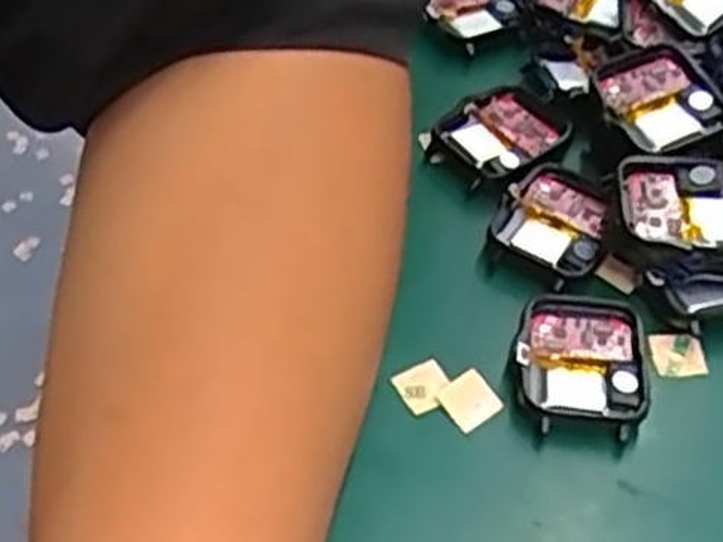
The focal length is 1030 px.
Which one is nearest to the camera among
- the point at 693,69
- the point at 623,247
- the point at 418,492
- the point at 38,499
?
the point at 38,499

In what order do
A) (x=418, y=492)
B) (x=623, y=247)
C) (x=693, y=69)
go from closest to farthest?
(x=418, y=492) → (x=623, y=247) → (x=693, y=69)

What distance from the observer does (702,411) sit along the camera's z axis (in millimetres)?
308

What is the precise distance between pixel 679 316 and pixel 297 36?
0.471 feet

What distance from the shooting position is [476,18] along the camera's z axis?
1.359ft

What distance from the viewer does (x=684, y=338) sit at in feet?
1.033

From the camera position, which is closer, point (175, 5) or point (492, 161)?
point (175, 5)

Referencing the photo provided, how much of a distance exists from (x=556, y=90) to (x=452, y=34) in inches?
2.04

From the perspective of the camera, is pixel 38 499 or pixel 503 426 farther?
pixel 503 426

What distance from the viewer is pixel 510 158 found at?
35.6 cm

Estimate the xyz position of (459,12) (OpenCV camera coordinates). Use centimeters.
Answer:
(4.0, -10.5, 41.5)

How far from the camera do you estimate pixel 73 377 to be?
0.825 ft

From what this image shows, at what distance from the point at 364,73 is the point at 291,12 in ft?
0.085

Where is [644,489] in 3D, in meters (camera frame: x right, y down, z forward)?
(0.080, 0.062, 0.288)

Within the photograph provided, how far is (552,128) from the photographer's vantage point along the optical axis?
365 millimetres

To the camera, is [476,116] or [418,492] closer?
[418,492]

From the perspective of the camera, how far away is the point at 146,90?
0.923ft

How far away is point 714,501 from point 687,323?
0.055 meters

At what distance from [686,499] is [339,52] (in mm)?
158

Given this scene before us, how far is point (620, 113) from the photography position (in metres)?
0.349

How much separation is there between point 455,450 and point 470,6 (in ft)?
0.651

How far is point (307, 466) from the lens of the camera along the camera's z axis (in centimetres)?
23.5

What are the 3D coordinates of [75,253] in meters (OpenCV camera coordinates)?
(-0.077, -0.005, 0.277)
